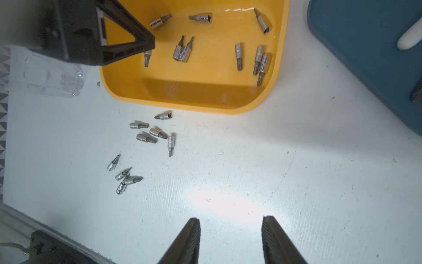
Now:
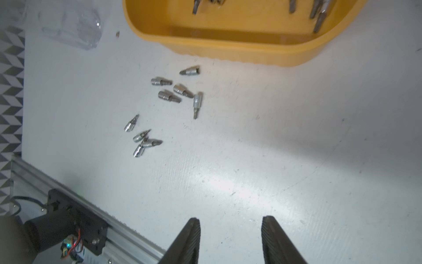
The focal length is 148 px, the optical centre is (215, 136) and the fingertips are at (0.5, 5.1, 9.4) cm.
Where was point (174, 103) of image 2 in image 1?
[151, 144]
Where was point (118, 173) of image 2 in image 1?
[102, 210]
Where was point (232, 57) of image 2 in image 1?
[197, 110]
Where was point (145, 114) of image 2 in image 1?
[126, 154]
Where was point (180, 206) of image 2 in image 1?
[162, 237]
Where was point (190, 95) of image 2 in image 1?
[165, 136]
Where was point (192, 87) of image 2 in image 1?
[166, 128]
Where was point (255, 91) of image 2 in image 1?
[219, 131]
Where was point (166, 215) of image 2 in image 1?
[149, 247]
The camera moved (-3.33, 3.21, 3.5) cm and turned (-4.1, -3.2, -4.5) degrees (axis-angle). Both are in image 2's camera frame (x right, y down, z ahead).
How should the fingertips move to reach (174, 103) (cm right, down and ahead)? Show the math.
Match in image 1: (151, 144)
Lens distortion: small, but non-square pixels can throw off triangulation
Estimated depth ≈ 22.7 cm
Right of the camera ≈ -6.4 cm
Down from the camera ≈ -4.6 cm
From the fingertips = (right, down, depth) - fingertips = (-6.4, -4.6, 22.7) - (0.5, 5.1, 9.4) = (-6.9, -9.7, 13.3) cm
If I closed now, would that point be between the fingertips? no
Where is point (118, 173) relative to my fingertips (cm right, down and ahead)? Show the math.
Match in image 1: (102, 210)
Lens distortion: small, but non-square pixels can throw off triangulation
Estimated depth ≈ 27.0 cm
Right of the camera ≈ -18.0 cm
Down from the camera ≈ 6.5 cm
From the fingertips = (right, down, depth) - fingertips = (-18.0, 6.5, 27.0) - (0.5, 5.1, 9.4) = (-18.5, 1.4, 17.6) cm
If I closed now, would that point be between the fingertips? no
